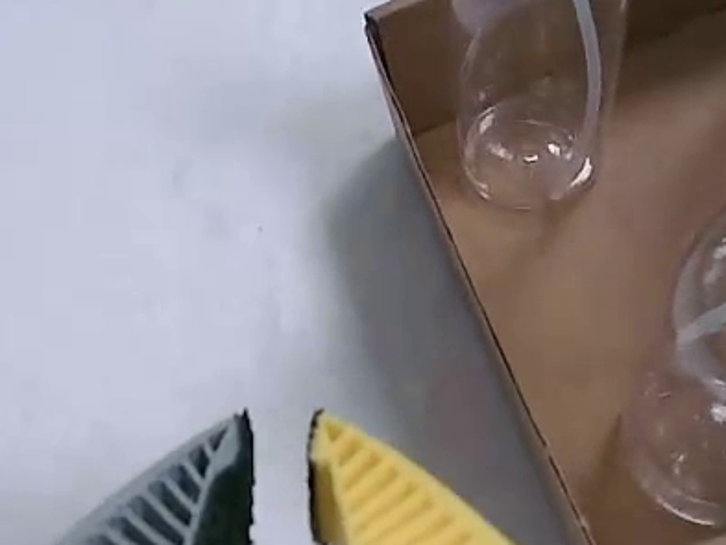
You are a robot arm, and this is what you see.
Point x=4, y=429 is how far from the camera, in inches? Approximately 9.2 inches
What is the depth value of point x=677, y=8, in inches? Approximately 9.9 inches
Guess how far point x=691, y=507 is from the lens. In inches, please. Approximately 8.0 inches
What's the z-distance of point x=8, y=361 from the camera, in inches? Approximately 9.6 inches
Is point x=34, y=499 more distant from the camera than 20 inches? No
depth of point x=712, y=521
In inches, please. Approximately 7.9 inches
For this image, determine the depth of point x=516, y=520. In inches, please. Approximately 8.4 inches
